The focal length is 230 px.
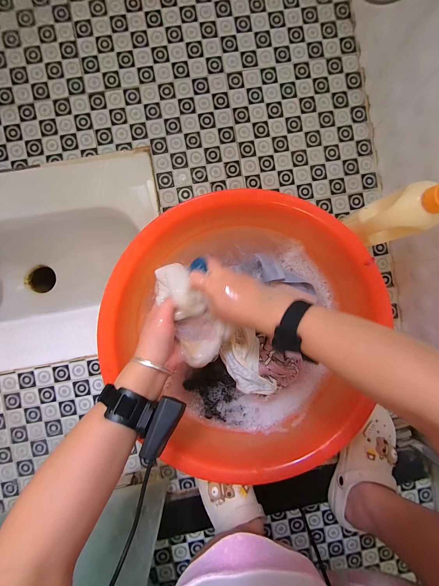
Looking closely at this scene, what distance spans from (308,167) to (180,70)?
335mm

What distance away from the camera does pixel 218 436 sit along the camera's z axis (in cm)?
42.1

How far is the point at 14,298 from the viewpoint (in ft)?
1.952

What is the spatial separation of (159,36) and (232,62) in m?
0.158

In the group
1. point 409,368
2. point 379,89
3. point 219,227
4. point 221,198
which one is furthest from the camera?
point 379,89

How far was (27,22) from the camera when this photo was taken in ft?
1.544

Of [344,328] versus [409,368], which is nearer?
[409,368]

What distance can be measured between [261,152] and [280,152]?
4.3 cm

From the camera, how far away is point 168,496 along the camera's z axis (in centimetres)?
47.6

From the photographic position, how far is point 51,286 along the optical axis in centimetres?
64.7

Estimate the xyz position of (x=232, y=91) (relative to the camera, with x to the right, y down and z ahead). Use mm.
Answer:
(27, -423, 487)

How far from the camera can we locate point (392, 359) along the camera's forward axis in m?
0.216

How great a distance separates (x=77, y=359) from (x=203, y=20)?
0.754 meters

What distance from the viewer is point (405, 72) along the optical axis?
0.402 metres

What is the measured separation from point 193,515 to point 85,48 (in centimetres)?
117.1

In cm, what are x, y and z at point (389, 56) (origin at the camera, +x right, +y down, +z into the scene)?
(30.8, -42.8, 41.9)

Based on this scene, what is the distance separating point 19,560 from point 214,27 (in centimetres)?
83.8

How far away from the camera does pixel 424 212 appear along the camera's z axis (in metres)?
0.307

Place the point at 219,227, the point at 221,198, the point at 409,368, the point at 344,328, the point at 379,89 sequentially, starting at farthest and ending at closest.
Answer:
1. the point at 379,89
2. the point at 219,227
3. the point at 221,198
4. the point at 344,328
5. the point at 409,368

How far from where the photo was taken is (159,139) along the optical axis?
48.2cm

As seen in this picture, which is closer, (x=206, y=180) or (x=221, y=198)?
(x=221, y=198)

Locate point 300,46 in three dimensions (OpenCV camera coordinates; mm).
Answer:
(169, -517, 487)

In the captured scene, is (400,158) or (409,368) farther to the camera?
(400,158)
